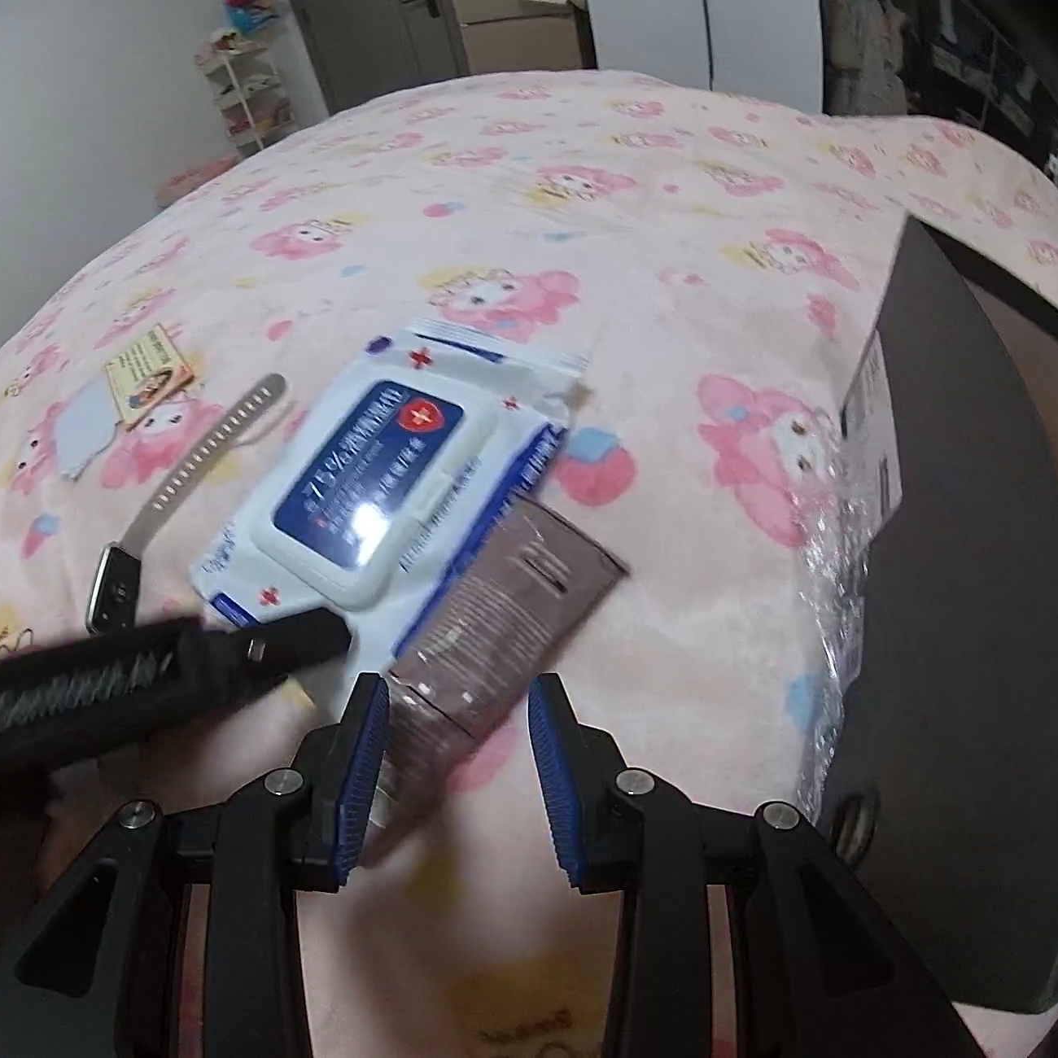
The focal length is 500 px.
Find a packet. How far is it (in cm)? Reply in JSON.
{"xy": [538, 574], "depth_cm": 15.5}
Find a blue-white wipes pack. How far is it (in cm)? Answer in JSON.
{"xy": [398, 475], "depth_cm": 17.8}
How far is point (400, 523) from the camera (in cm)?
17.2
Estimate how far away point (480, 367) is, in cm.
19.3
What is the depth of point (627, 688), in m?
0.136
